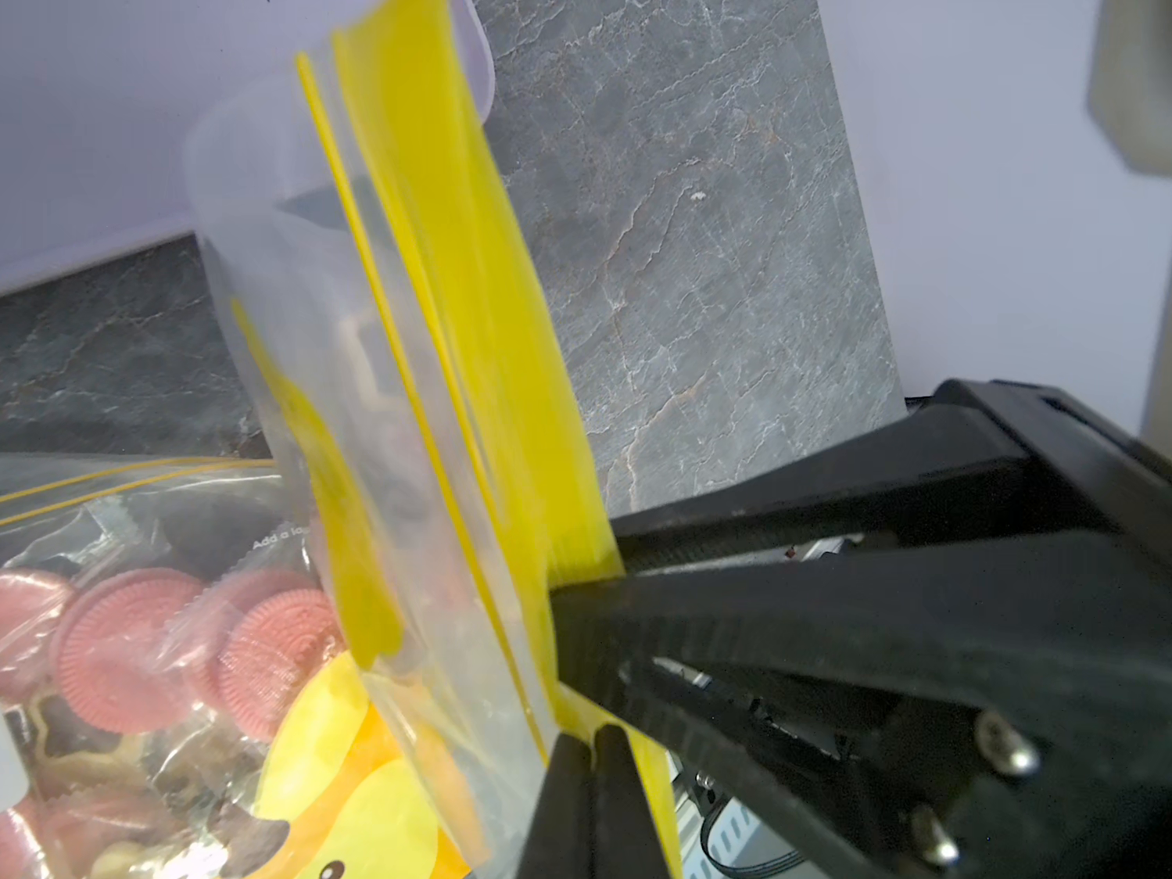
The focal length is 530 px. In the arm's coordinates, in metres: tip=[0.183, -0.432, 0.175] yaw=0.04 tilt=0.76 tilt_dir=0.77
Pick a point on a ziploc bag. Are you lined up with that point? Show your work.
Ziploc bag: at (111, 752)
Spot straight below the gripper: (365, 593)
Gap right in the picture: about -0.077 m
Gap up in the picture: about -0.026 m
Picture right, in the arm's axes = (cos(yaw), sin(yaw)) = (cos(0.04), sin(0.04)) = (0.999, 0.040)
Picture up, in the arm's axes = (-sin(yaw), cos(yaw)) = (-0.040, 0.999)
Move = gap right * picture right + gap up * picture up = -0.077 * (0.999, 0.040) + (-0.026) * (-0.040, 0.999) = (-0.076, -0.029) m
Goal = tip + move = (0.183, -0.432) + (-0.076, -0.029) = (0.107, -0.461) m
Length of the move = sqrt((-0.076)^2 + (-0.029)^2) = 0.081 m
Lined up (within 0.02 m)? 0.081 >= 0.02, so no
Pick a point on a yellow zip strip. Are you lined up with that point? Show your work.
Yellow zip strip: at (231, 462)
Spot straight below the gripper: (365, 593)
Gap right in the picture: about -0.048 m
Gap up in the picture: about 0.051 m
Picture right, in the arm's axes = (cos(yaw), sin(yaw)) = (cos(0.04), sin(0.04)) = (0.999, 0.040)
Picture up, in the arm's axes = (-sin(yaw), cos(yaw)) = (-0.040, 0.999)
Move = gap right * picture right + gap up * picture up = -0.048 * (0.999, 0.040) + 0.051 * (-0.040, 0.999) = (-0.050, 0.049) m
Goal = tip + move = (0.183, -0.432) + (-0.050, 0.049) = (0.133, -0.383) m
Length of the move = sqrt((-0.050)^2 + 0.049^2) = 0.070 m
Lined up (within 0.02 m)? 0.070 >= 0.02, so no
